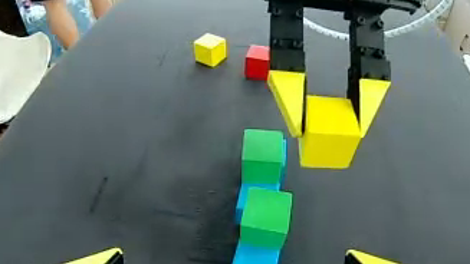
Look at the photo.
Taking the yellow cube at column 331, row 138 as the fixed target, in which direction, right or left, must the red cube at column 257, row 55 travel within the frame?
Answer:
right
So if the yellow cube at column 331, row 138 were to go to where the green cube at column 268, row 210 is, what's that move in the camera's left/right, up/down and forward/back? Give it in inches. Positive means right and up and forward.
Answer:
-1.2, -1.8, +1.3
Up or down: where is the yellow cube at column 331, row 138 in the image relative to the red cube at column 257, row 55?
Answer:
down
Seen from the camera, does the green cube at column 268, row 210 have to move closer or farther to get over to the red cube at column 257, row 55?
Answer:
farther
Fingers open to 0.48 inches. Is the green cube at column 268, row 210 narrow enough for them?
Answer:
no
